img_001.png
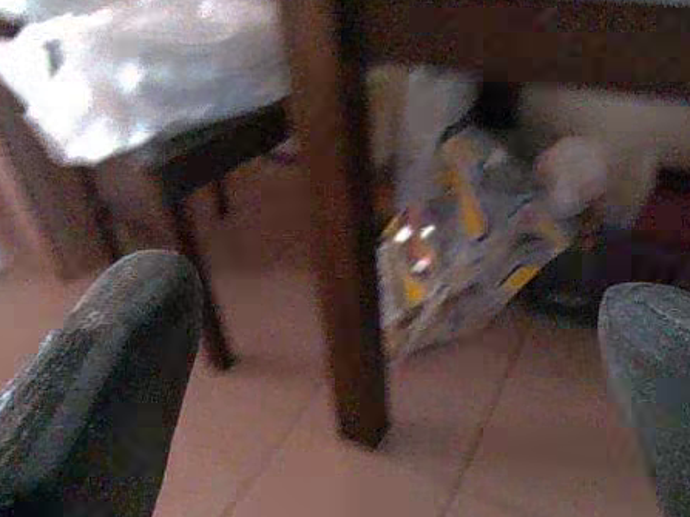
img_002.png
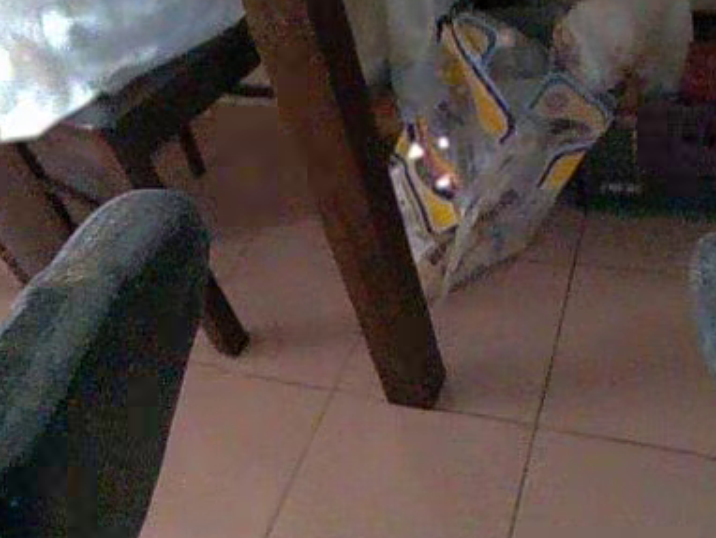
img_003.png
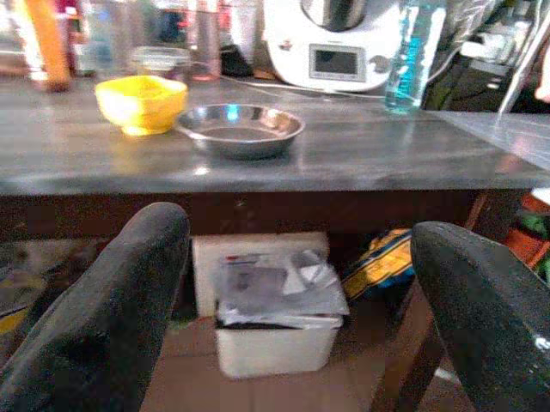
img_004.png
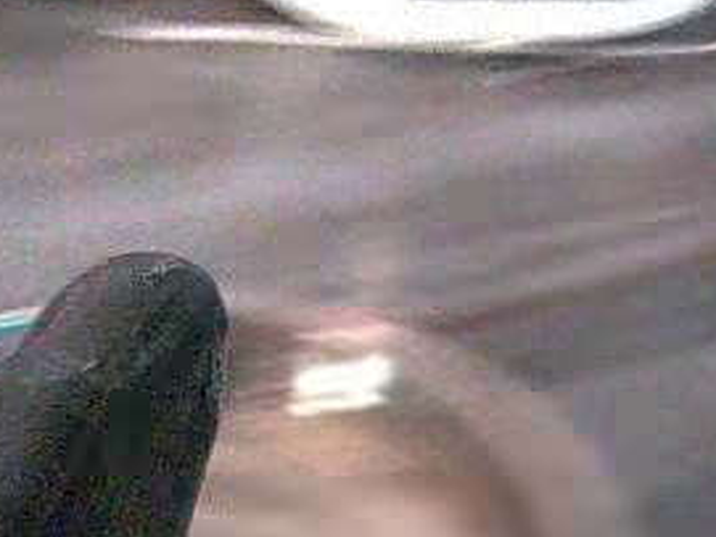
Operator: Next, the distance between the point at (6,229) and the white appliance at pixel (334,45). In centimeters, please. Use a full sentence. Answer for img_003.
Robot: Measured point to point, the point at (6,229) and the white appliance at pixel (334,45) are 66.3 cm apart.
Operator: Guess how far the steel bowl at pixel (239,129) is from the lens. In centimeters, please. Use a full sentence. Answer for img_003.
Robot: Along the camera's viewing axis, the steel bowl at pixel (239,129) is 45.6 cm out.
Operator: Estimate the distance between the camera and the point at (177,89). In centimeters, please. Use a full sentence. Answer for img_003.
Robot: The distance from the camera to the point at (177,89) comes out to 43.4 cm.
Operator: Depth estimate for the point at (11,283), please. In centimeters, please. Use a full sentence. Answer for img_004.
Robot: The camera is separated from the point at (11,283) by 29.9 cm.
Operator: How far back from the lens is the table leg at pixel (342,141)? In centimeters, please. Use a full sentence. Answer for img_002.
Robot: The distance between the lens and the table leg at pixel (342,141) is 66.4 cm.
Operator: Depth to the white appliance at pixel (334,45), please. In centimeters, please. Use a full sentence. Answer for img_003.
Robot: The camera sees the white appliance at pixel (334,45) at a depth of 73.5 cm.
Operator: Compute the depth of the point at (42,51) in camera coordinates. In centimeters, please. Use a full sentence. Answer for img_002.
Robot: Relative to the camera, the point at (42,51) sits at a depth of 83.0 cm.
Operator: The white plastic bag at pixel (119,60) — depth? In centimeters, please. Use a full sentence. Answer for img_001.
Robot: The camera is separated from the white plastic bag at pixel (119,60) by 82.0 cm.
